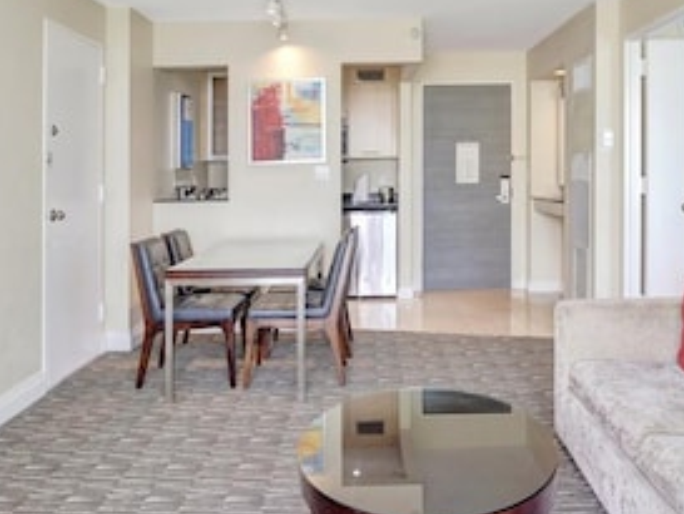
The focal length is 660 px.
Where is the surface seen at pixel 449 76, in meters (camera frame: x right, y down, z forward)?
(1.06, -1.78, 6.26)

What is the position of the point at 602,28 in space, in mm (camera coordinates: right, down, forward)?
(1748, -1533, 4194)

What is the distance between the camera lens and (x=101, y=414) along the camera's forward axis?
347 centimetres

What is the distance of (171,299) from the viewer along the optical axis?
358cm

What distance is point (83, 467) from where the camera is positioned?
2.89 m

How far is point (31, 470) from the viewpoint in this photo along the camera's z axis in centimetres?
287

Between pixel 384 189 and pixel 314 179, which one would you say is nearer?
pixel 314 179

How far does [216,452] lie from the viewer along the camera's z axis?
118 inches

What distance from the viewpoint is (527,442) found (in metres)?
2.03

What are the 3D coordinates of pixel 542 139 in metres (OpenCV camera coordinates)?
(1.94, -1.16, 6.20)

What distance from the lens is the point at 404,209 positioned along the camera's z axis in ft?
20.7

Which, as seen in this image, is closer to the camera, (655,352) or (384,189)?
(655,352)

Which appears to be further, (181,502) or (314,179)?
(314,179)

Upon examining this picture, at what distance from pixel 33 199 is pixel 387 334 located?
2517 mm

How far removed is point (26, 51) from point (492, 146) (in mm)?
4295

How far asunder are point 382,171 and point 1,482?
4694 millimetres

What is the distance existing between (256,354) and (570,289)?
2688mm

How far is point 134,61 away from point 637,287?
3.69 m

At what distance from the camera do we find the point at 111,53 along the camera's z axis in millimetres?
4424

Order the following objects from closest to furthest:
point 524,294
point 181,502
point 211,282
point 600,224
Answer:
1. point 181,502
2. point 211,282
3. point 600,224
4. point 524,294

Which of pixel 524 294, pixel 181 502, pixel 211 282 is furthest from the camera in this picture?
pixel 524 294

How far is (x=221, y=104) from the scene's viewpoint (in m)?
6.52

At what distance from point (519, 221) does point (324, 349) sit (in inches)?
112
